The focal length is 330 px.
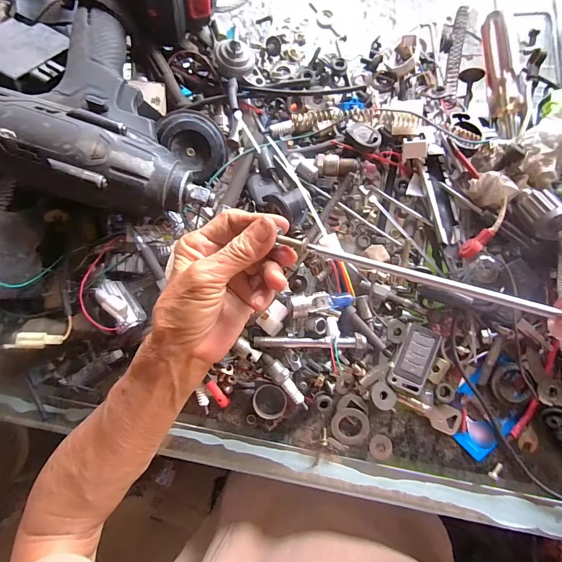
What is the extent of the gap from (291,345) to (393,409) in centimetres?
10.9

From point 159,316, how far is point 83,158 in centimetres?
12.8

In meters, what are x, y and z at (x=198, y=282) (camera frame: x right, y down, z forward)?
(-0.052, 0.001, 0.209)

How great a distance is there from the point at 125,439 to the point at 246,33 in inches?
15.69

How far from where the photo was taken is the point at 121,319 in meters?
0.272

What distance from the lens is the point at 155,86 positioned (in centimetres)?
30.9

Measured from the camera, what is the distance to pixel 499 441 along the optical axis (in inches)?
11.46

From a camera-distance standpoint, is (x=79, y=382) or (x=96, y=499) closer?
(x=96, y=499)

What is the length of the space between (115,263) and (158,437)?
15.1cm

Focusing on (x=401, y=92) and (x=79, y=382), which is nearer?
(x=79, y=382)

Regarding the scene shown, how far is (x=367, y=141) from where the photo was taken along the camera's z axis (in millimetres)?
305

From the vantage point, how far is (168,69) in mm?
318

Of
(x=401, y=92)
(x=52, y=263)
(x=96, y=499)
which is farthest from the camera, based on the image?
(x=401, y=92)

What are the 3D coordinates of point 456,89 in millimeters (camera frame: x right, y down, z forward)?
(170, -185, 321)

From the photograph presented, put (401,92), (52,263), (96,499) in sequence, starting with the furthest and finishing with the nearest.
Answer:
(401,92) → (52,263) → (96,499)

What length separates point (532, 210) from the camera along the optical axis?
0.269m

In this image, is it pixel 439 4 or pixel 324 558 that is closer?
pixel 324 558

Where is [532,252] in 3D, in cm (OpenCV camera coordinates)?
(20.9, -2.3, 27.7)

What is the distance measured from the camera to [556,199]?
0.858 feet

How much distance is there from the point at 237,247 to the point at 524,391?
28.1 cm

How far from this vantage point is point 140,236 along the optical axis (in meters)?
0.284

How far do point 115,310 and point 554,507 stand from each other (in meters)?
0.416

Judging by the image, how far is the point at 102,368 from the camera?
28.6 centimetres
